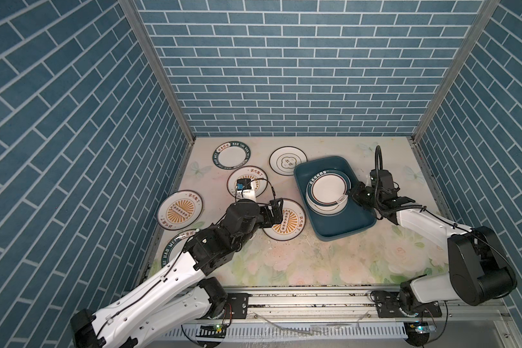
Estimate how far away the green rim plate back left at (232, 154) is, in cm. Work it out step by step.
Edge pixels: (219, 167), (244, 142)
True span ≈ 18.1 cm
Span in the image = sqrt((244 - 219)^2 + (167 - 142)^2) = 35 px
Focal length ≈ 240 px
Distance from the camera = focal length * true span / span in the image = 240 * 18.1 / 35 = 124.1 cm
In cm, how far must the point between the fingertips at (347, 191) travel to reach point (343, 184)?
4.7
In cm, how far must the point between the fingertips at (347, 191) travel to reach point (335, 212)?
9.9
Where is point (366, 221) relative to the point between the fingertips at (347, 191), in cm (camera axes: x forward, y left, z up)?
0.9, -7.8, -12.0
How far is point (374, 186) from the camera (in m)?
0.74
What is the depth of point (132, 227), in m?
0.83
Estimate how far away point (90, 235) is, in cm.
65.3
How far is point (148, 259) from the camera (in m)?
0.90
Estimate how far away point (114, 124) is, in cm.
74.8
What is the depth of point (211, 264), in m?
0.50
